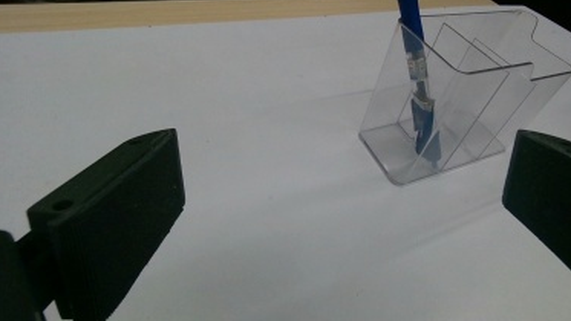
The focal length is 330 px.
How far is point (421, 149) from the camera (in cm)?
21.7
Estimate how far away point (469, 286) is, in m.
0.200
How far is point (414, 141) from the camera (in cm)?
21.9
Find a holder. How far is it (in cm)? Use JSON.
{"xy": [496, 74], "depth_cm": 18.6}
